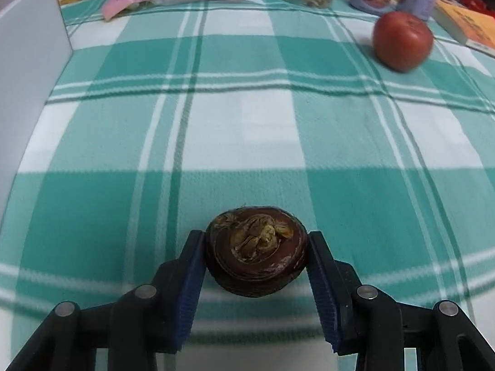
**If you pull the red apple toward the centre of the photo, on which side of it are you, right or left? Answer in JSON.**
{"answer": "left"}

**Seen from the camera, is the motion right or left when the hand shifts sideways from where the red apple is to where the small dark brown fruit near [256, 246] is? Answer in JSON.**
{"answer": "left"}

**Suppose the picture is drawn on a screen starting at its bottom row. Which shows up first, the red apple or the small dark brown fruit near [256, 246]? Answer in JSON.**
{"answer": "the small dark brown fruit"}

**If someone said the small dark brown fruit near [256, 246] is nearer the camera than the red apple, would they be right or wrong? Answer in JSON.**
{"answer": "right"}

